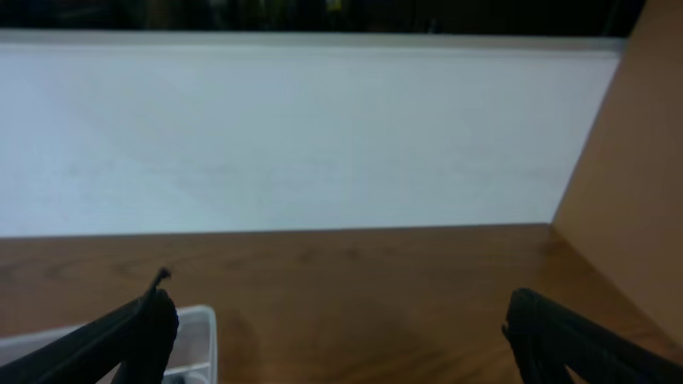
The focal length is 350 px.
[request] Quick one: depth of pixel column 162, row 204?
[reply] 0.673 meters or so.
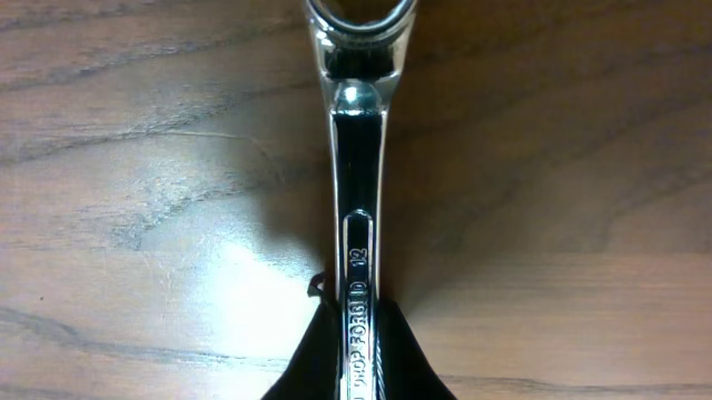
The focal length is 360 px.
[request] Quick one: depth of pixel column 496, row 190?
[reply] 0.079 meters or so.
